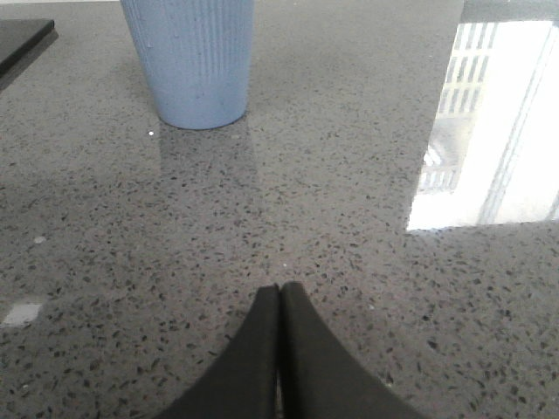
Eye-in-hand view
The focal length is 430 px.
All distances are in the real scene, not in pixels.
dist point (492, 387) to point (257, 336) ... 9.0 centimetres
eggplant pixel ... No eggplant in this image
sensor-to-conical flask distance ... Conical flask not found
point (489, 246) vs point (162, 184) closest ... Point (489, 246)
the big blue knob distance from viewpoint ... Not in this picture
pale blue ribbed cup position in the image ... (189, 57)
